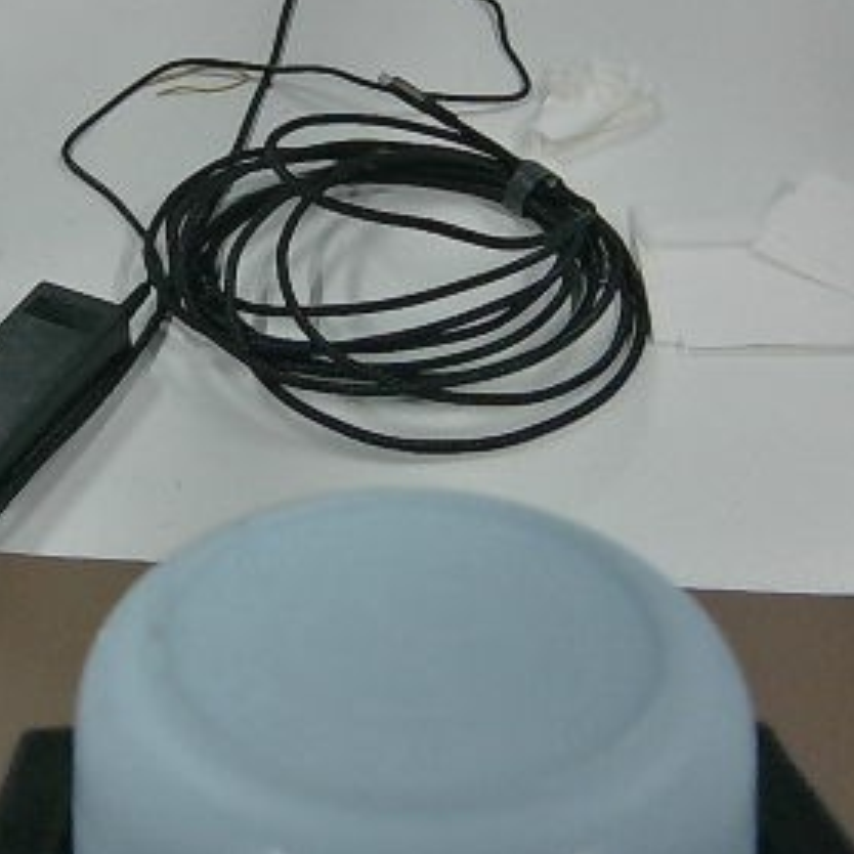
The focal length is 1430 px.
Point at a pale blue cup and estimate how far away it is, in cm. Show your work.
Pixel: (419, 748)
Edges: (75, 754), (754, 754)
Apparent size = 754 - 75 = 679 px
True size ≈ 5.6 cm
Distance from the camera = focal length * true size / apparent size = 1430 * 5.6 / 679 = 11.8 cm
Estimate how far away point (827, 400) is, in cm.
60.5
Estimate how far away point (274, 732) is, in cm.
11.1
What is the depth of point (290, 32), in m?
0.849
